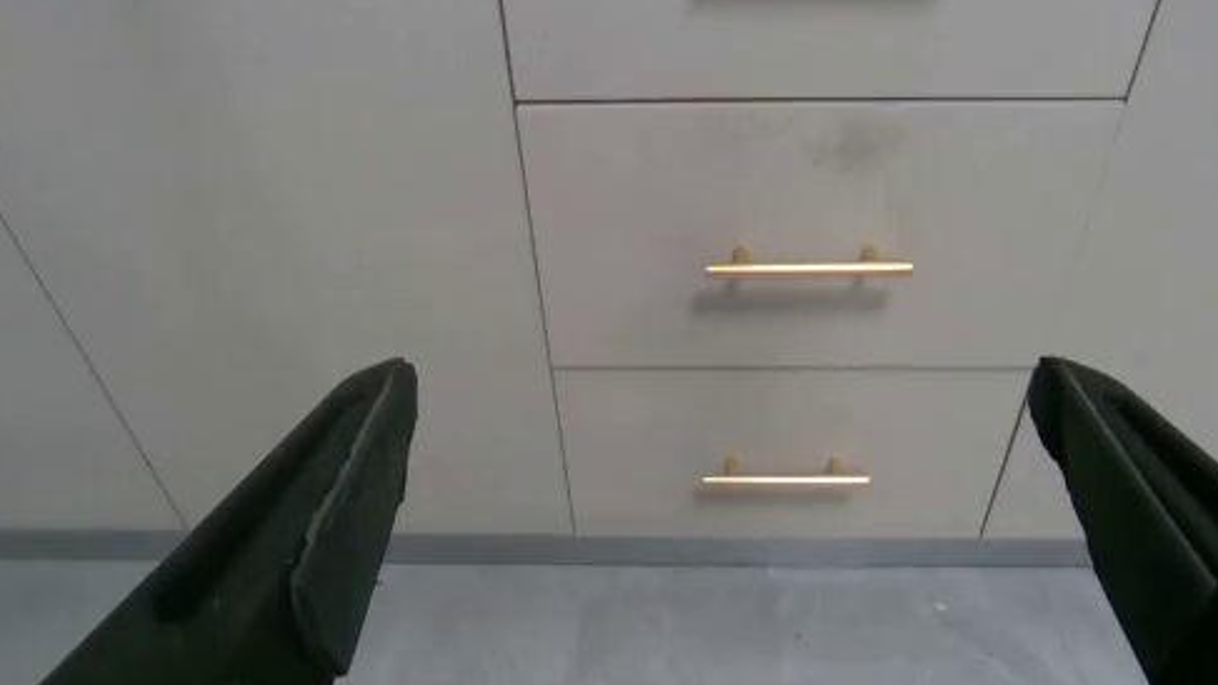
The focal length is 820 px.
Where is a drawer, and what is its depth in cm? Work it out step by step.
Pixel: (949, 183)
Edges: (536, 235), (1079, 235)
Apparent span = 1079 - 536 = 543 px
Actual span ≈ 40.7 cm
Depth = focal length * actual span / apparent span = 820 * 40.7 / 543 = 61.5 cm
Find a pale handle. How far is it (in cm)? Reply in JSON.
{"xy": [836, 478], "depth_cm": 78.9}
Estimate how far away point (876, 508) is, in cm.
82.8
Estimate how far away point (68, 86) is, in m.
0.54
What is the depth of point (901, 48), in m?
0.52
